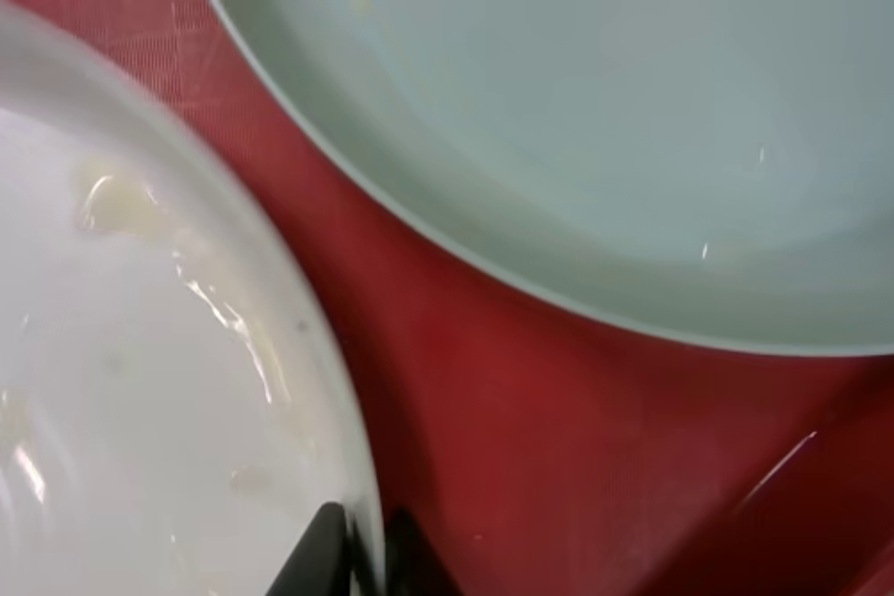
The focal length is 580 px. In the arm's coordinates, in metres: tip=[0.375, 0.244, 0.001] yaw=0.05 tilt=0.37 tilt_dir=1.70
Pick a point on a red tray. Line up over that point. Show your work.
Red tray: pixel (666, 491)
Going straight down, the gripper lands at: (365, 522)
Error right in the image ≈ 0.051 m
Error up in the image ≈ 0.005 m
Image right, in the arm's axes = (cos(yaw), sin(yaw)) = (cos(0.05), sin(0.05)) = (0.999, 0.050)
Image up, in the arm's axes = (-sin(yaw), cos(yaw)) = (-0.050, 0.999)
Move = error right × image right + error up × image up = 0.051 × (0.999, 0.050) + 0.005 × (-0.050, 0.999) = (0.051, 0.008) m
Target = tip + move = (0.375, 0.244) + (0.051, 0.008) = (0.426, 0.252) m
Length of the move = √(0.051² + 0.008²) = 0.052 m
Lined up before moving (within 0.02 m)? 0.052 ≥ 0.02, so no
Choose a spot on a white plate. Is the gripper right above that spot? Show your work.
White plate: pixel (82, 439)
Going straight down, the gripper lands at: (365, 522)
Error right in the image ≈ -0.049 m
Error up in the image ≈ 0.013 m
Image right, in the arm's axes = (cos(yaw), sin(yaw)) = (cos(0.05), sin(0.05)) = (0.999, 0.050)
Image up, in the arm's axes = (-sin(yaw), cos(yaw)) = (-0.050, 0.999)
Move = error right × image right + error up × image up = -0.049 × (0.999, 0.050) + 0.013 × (-0.050, 0.999) = (-0.050, 0.011) m
Target = tip + move = (0.375, 0.244) + (-0.050, 0.011) = (0.325, 0.255) m
Length of the move = √((-0.050)² + 0.011²) = 0.051 m
Lined up (within 0.02 m)? 0.051 ≥ 0.02, so no
